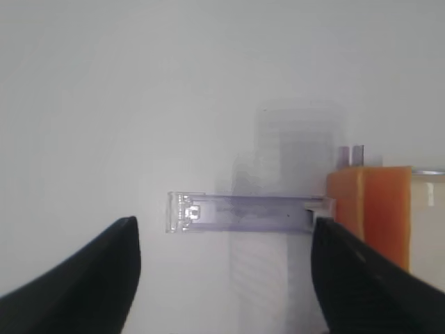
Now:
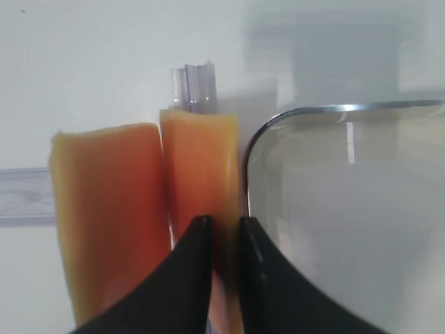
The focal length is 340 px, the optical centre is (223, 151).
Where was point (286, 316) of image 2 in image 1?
on the gripper
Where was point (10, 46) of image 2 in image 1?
[246, 126]
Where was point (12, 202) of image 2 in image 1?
[227, 215]
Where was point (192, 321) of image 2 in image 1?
on the gripper
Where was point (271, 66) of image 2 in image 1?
[392, 149]
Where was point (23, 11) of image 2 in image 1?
[257, 109]
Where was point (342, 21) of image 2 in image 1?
[429, 131]
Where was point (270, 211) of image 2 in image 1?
hidden
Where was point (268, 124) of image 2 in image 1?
hidden
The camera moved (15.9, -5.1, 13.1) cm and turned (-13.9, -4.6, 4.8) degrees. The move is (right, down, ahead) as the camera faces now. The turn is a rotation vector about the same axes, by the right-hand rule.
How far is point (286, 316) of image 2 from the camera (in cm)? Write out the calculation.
Same point in image 1: it moves with the camera, so can't triangulate
Depth by eye ≈ 6.3 cm
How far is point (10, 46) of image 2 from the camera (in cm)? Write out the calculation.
Same point in image 1: (246, 126)
Lens distortion: small
Without the rotation = (246, 126) rotated by (13.9, 4.6, -4.8) degrees = (270, 36)
Disparity in x = 270 - 10 = 260 px
Pixels from centre = 270 - 223 = 47 px
Depth = (focal length * move right - pixels from centre * move ahead) / disparity = (340 * 15.9 - 47 * 13.1) / 260 = (5406 - 615.7) / 260 = 4790.3 / 260 = 18.4 cm
